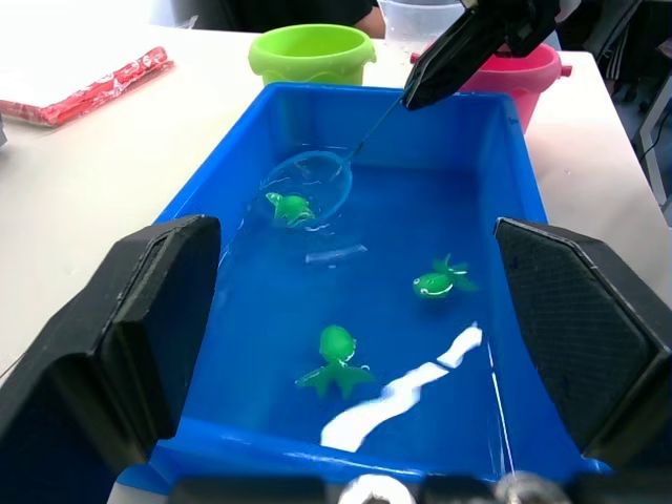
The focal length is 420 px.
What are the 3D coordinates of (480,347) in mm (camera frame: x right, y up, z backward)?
(81, -55, -226)

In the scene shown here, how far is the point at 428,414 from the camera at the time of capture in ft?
0.666

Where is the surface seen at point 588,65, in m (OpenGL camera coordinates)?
(0.358, 0.255, -0.572)

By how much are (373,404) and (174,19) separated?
3.099 feet

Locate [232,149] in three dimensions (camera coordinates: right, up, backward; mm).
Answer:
(-67, 66, -276)

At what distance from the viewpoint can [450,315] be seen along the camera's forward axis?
24.4 cm

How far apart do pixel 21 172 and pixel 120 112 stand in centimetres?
14.5

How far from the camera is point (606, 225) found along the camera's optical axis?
0.323m

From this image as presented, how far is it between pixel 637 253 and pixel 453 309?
0.164m

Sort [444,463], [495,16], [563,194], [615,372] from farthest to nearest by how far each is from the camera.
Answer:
[563,194]
[495,16]
[444,463]
[615,372]

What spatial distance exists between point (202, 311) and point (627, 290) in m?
0.073

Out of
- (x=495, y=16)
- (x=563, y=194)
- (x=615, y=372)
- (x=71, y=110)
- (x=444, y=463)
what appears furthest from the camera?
(x=71, y=110)

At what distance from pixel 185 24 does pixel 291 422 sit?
930 millimetres

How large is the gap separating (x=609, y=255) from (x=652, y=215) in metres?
0.342

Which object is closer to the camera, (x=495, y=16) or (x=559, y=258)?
(x=559, y=258)

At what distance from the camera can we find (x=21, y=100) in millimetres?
500

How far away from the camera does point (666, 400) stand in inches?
2.17

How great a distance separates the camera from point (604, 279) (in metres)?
0.063

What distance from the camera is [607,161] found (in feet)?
1.291

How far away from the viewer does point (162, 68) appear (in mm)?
620

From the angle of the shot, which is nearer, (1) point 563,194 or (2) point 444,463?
(2) point 444,463

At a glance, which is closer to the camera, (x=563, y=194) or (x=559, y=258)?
(x=559, y=258)

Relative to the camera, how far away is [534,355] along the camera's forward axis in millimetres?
81
